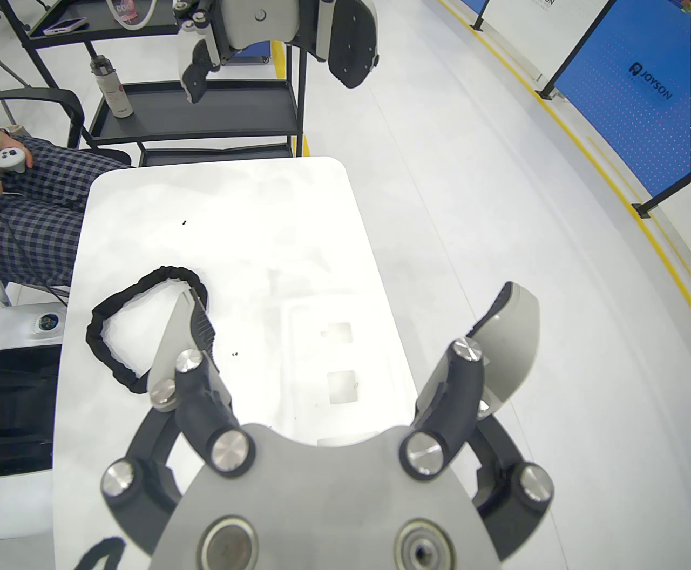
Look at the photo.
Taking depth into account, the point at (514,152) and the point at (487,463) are 234 centimeters apart.
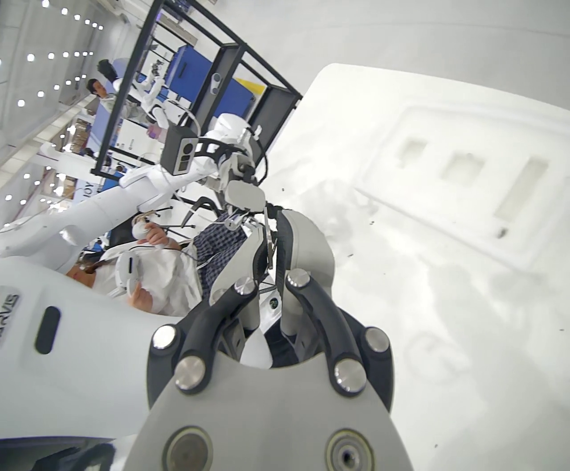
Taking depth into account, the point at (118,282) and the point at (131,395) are 61 centimeters apart.
